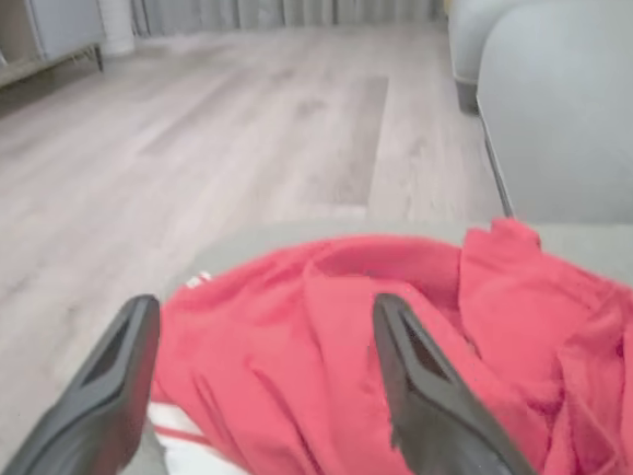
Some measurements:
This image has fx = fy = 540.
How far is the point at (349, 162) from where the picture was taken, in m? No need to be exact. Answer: 1.48 m or so.
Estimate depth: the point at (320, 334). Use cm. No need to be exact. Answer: The depth is 21 cm.
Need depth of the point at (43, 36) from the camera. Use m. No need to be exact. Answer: It's roughly 2.25 m from the lens.
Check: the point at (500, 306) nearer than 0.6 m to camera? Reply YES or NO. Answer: YES
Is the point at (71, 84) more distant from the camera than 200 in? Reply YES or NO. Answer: NO
